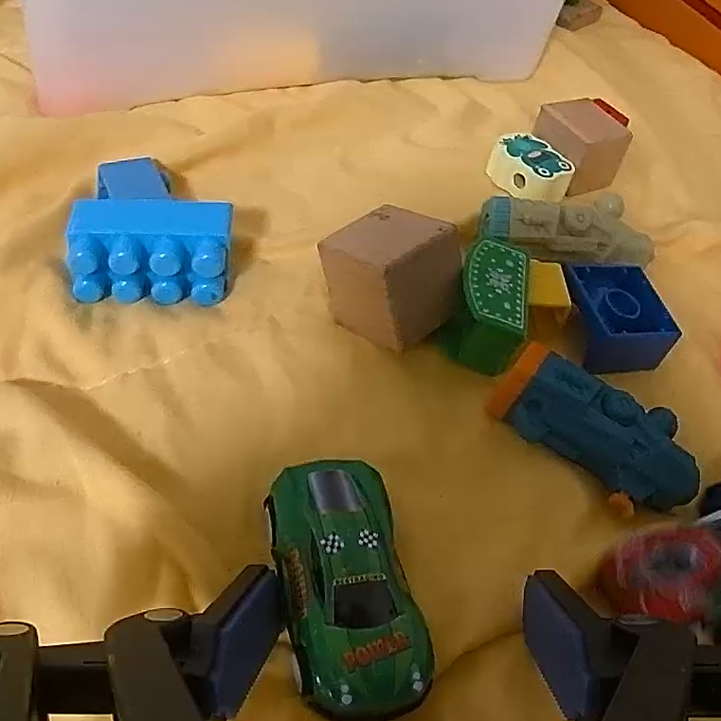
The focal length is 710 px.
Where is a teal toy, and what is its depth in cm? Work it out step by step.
Location: (593, 432)
Opposite edges: (581, 469), (622, 391)
Size in pixels = √((622 - 581)² + (469 - 391)²) = 88 px
Actual size ≈ 2.5 cm
Depth = focal length · actual size / size in pixels = 710 · 2.5 / 88 = 20.2 cm
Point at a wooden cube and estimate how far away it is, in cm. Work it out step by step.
Location: (394, 276)
Opposite edges: (318, 256), (459, 297)
Size in pixels = √((459 - 318)² + (297 - 256)²) = 147 px
Actual size ≈ 4.3 cm
Depth = focal length · actual size / size in pixels = 710 · 4.3 / 147 = 20.8 cm
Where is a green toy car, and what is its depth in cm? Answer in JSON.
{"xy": [351, 588], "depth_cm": 14.9}
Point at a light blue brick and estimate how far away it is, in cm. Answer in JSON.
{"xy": [153, 247], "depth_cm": 19.2}
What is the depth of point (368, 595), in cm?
14.9
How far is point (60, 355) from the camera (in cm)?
18.5
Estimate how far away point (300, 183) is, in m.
0.25
